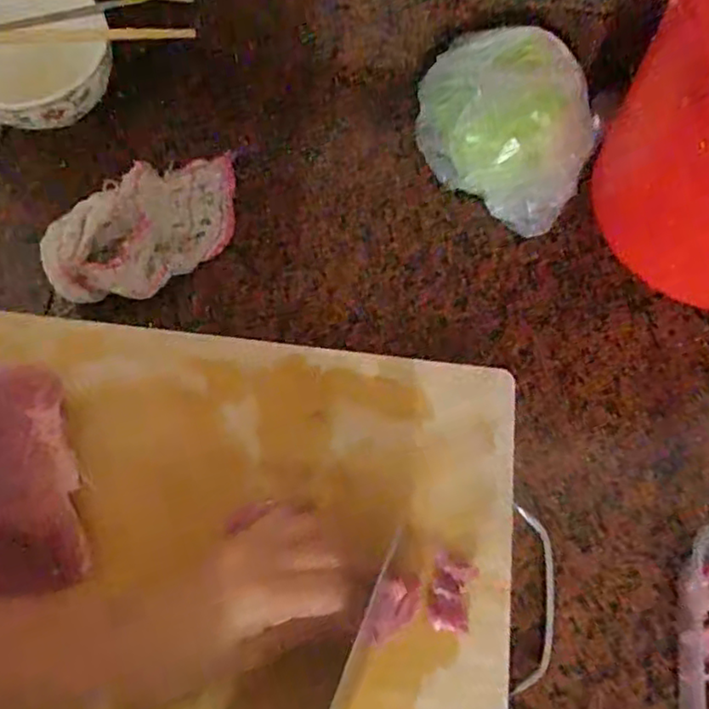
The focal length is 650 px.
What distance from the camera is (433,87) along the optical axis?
47.8 cm

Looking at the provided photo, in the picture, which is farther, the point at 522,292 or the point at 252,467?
the point at 522,292

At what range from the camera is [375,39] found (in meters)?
0.511

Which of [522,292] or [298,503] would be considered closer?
[298,503]

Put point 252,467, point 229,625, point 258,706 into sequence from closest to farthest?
point 229,625
point 258,706
point 252,467

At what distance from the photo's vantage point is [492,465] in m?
0.413

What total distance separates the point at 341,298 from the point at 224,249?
9.4cm

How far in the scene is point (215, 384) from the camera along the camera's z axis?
42.8 centimetres

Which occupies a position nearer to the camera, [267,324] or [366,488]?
[366,488]

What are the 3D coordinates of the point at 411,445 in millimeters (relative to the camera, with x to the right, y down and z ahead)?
(36, 58, 417)

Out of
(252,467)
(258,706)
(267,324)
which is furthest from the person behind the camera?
(267,324)

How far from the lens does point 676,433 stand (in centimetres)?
44.1

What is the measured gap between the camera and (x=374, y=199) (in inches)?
19.97

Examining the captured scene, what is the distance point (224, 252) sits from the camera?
1.580ft

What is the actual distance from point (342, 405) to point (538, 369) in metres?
0.142

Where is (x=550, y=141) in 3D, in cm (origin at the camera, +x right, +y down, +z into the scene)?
(13.7, -14.9, 45.9)

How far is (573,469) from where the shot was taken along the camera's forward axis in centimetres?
43.2

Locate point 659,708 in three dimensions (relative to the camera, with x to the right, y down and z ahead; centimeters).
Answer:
(17.6, 20.5, 37.8)

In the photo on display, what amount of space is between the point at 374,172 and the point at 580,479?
0.274 metres

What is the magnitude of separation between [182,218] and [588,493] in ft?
1.116

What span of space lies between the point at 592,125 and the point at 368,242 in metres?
0.182

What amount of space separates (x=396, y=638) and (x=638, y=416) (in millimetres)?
219

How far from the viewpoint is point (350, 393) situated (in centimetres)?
42.8
